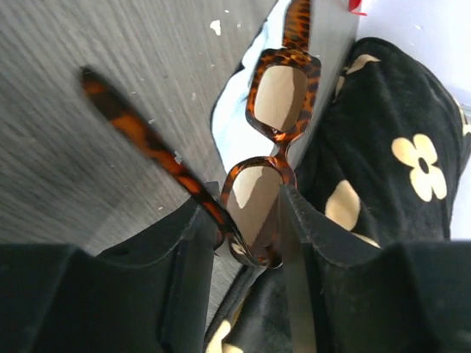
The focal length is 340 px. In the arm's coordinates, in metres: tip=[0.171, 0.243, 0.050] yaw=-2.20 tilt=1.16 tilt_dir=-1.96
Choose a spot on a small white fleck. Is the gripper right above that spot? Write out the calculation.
Small white fleck: at (215, 24)
Where the gripper would land: (164, 164)
Offset right in the image ~ 0.054 m
Offset up in the image ~ 0.053 m
Image right, in the arm's axes = (cos(yaw), sin(yaw)) = (cos(-2.20), sin(-2.20)) = (-0.589, -0.808)
Image up, in the arm's axes = (-sin(yaw), cos(yaw)) = (0.808, -0.589)
Move = offset right * image right + offset up * image up = 0.054 * (-0.589, -0.808) + 0.053 * (0.808, -0.589) = (0.011, -0.075) m
New position = tip + move = (0.171, 0.243) + (0.011, -0.075) = (0.182, 0.168) m
Distance to move = sqrt(0.011**2 + (-0.075)**2) = 0.076 m
Lined up (within 0.02 m)? 0.076 >= 0.02, so no
